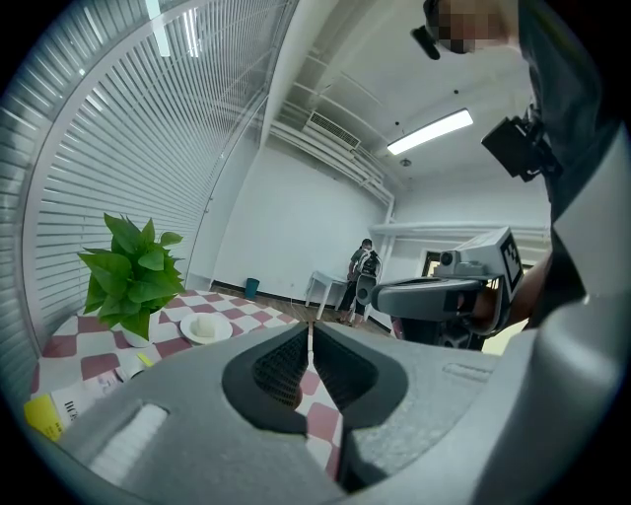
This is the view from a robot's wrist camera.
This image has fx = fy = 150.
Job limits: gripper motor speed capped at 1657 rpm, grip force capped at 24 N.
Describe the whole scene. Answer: A wide fisheye view looks past a grey gripper with dark jaws toward a table with a red and white checked cloth, where a leafy green plant and a white dish sit. Slatted blinds cover the left side, and a person in dark clothing is close by on the right with another gripper-like device. Farther back in the white-walled room, another person stands near a small white table.
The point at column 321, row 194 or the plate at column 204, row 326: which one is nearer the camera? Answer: plate at column 204, row 326
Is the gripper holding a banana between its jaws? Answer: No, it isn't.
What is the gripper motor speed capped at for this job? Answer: The gripper motor speed is capped at 1657 rpm.
